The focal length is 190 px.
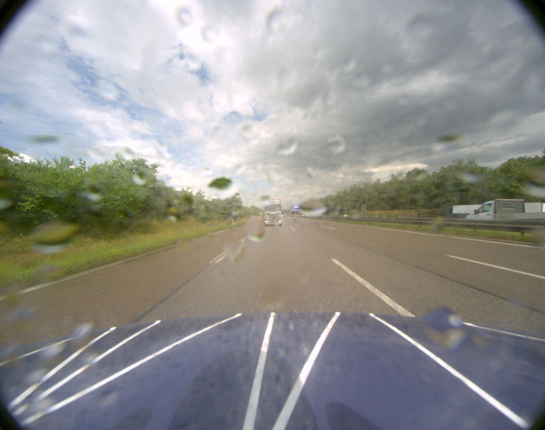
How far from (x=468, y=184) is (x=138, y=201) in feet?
227

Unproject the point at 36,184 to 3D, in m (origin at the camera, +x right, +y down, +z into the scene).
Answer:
(-11.73, -1.62, 9.47)

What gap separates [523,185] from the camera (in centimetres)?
4037

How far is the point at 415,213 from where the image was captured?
70.5m

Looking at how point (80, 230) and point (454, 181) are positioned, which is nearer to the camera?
point (80, 230)

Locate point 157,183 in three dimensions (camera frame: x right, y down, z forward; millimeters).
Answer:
(-13807, -4022, 22802)

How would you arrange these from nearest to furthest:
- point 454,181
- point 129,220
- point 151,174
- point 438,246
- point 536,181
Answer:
point 438,246, point 129,220, point 151,174, point 536,181, point 454,181

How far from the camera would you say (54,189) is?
10131mm

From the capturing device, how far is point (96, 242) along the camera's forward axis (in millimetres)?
12866

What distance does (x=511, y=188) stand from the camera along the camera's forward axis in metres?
40.2

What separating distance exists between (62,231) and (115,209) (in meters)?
3.20

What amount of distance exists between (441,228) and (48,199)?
23.5m

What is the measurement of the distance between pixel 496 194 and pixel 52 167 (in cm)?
6930

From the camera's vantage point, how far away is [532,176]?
4133 centimetres

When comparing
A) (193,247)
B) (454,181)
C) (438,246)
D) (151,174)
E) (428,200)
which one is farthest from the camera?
(428,200)

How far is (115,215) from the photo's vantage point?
578 inches

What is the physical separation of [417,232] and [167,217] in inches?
1068

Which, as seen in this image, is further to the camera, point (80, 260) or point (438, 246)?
point (438, 246)

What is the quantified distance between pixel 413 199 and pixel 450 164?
29543 millimetres

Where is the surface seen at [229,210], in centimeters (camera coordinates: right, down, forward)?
(-1140, -176, 4894)

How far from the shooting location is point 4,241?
29.9 feet

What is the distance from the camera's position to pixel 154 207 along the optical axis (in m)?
23.4

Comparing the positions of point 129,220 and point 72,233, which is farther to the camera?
point 129,220
